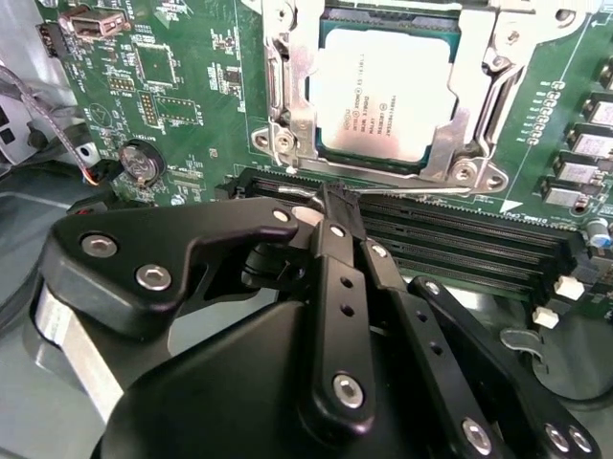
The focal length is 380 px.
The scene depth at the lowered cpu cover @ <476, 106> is five inches.
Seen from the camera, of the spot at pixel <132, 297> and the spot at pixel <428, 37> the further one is the spot at pixel <428, 37>.
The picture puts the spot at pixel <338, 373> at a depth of three inches.
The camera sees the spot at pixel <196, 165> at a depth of seven inches.
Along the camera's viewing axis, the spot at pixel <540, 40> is four inches out.
